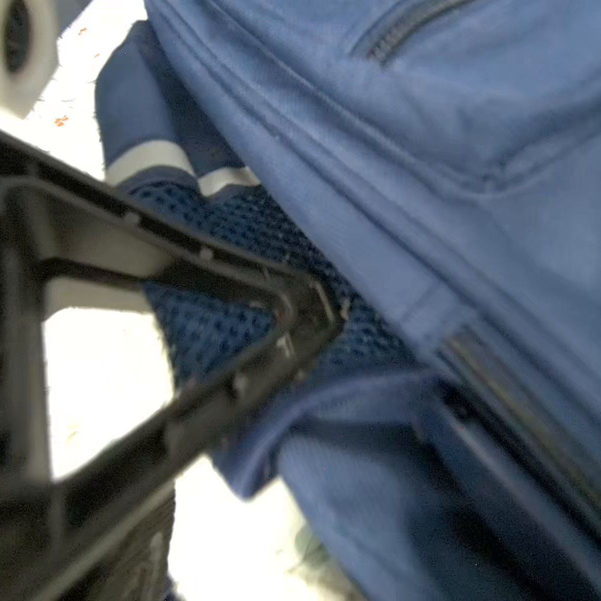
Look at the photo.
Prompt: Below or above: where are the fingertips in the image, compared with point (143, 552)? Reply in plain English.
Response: In the image, the fingertips are above point (143, 552).

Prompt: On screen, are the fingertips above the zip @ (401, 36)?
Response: No.

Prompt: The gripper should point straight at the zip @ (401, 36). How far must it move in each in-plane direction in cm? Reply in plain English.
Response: In the wrist camera view, aligning the jaws with the zip @ (401, 36) takes a move of 2.6 cm right and 10.1 cm up.

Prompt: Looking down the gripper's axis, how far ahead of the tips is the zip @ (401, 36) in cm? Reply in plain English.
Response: The axial distance from the jaws to the zip @ (401, 36) is 2.4 cm.

